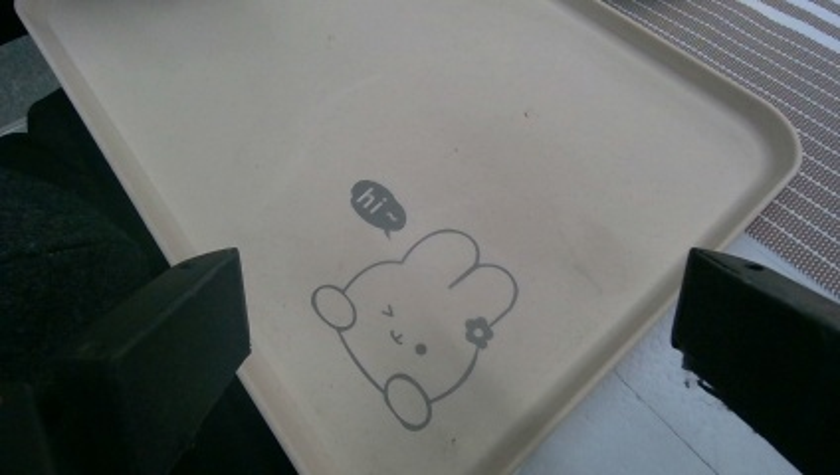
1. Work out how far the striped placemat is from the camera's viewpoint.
0.256 meters.
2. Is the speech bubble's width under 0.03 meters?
Yes.
